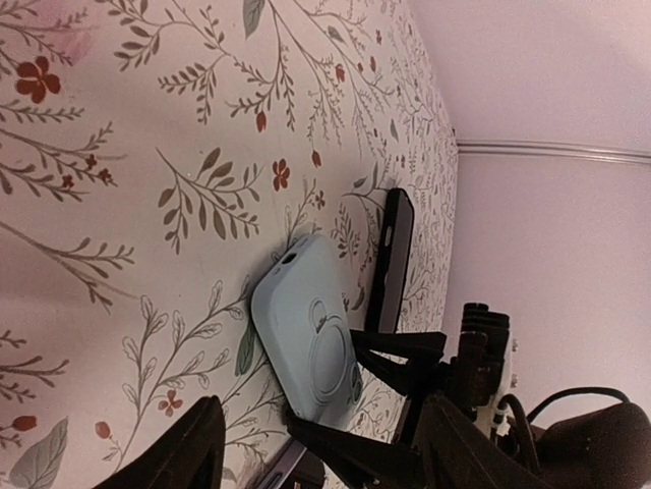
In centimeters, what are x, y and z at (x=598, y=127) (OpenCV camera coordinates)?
(64.0, -25.9, 59.9)

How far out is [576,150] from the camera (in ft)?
2.338

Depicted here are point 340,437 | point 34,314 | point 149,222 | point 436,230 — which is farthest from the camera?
point 436,230

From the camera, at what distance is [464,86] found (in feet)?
1.963

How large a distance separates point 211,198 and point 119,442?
0.106 meters

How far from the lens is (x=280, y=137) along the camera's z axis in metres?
0.178

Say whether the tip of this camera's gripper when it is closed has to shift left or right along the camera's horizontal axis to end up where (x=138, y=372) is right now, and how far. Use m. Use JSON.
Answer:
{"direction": "left", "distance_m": 0.068}

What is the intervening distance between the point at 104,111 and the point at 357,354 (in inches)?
8.98

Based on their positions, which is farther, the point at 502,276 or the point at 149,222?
the point at 502,276

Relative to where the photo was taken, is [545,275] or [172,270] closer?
[172,270]

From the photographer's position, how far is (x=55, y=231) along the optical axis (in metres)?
0.082

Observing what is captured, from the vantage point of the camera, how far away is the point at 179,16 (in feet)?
0.360

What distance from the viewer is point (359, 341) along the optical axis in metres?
0.245

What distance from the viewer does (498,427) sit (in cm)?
17.0

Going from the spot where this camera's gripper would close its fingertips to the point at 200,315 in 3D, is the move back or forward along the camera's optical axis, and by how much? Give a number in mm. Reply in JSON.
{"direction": "forward", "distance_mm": 45}

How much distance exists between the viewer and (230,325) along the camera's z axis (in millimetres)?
155

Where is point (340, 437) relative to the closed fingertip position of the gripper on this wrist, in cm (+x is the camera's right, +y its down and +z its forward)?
(1.0, 6.1, 8.4)

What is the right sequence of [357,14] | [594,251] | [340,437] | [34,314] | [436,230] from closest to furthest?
[34,314], [340,437], [357,14], [436,230], [594,251]

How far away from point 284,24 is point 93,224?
14.7 cm

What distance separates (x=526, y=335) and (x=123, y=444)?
0.860m

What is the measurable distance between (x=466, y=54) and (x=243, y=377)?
58.5cm

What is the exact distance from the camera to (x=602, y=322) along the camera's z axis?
63.8 centimetres

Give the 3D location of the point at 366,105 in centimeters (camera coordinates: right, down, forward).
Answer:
(3.7, -11.3, 27.7)

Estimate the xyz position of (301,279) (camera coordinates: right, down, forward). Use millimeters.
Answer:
(-11, 21, 184)

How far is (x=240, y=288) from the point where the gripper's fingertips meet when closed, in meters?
0.083

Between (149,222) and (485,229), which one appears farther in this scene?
(485,229)
